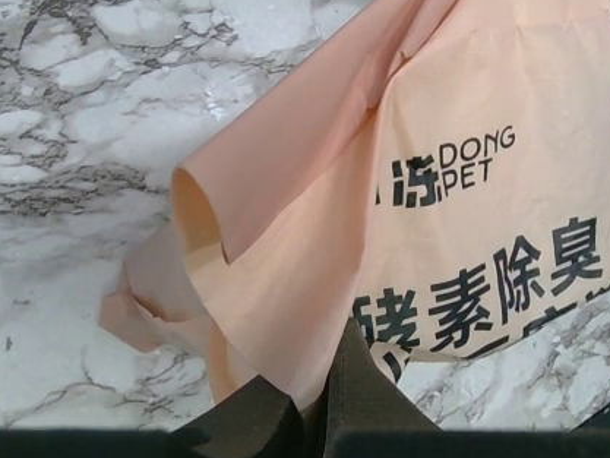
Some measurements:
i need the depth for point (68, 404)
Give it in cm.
It's roughly 28.3cm from the lens.

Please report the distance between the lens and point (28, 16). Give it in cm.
It's 26.9cm away.

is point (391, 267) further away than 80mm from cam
yep

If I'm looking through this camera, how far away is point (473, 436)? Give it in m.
About 0.032m.

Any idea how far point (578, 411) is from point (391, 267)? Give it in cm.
About 39.0cm apart.

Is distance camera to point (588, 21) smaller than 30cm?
yep

